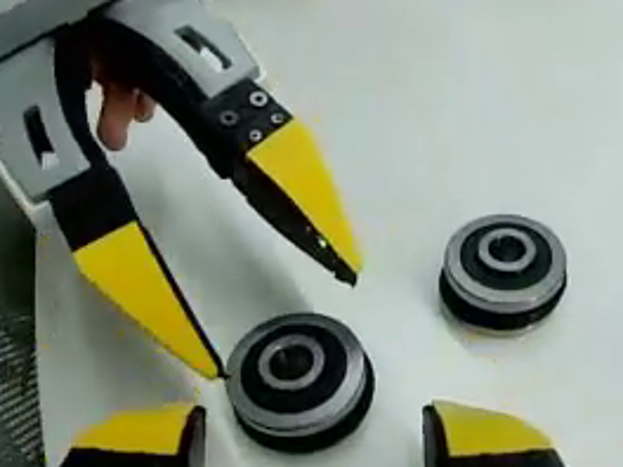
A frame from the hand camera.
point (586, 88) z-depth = 0.259 metres.
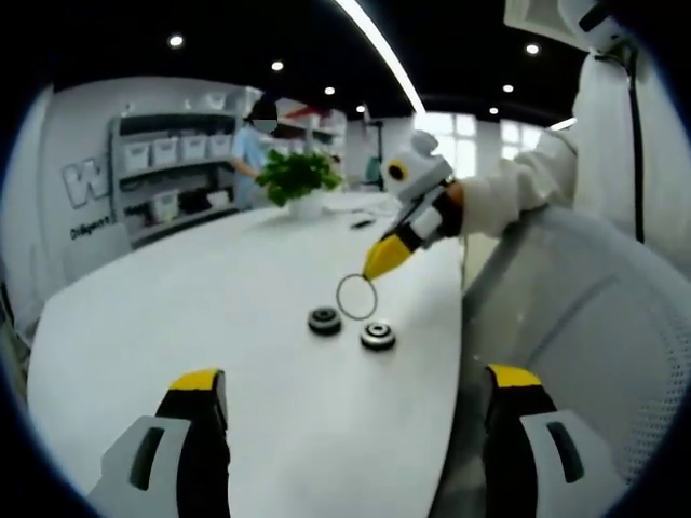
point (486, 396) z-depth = 0.085 metres.
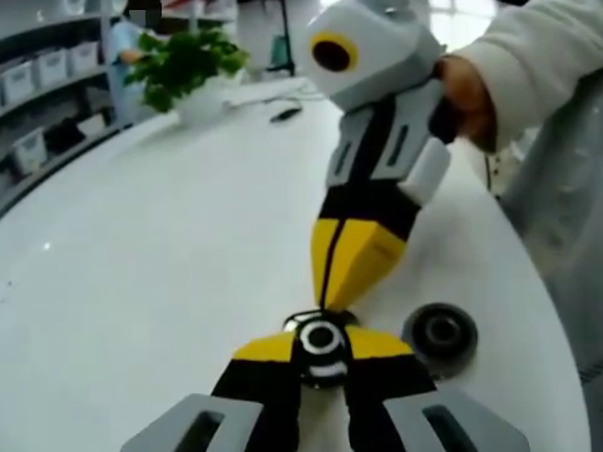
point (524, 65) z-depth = 0.114 metres.
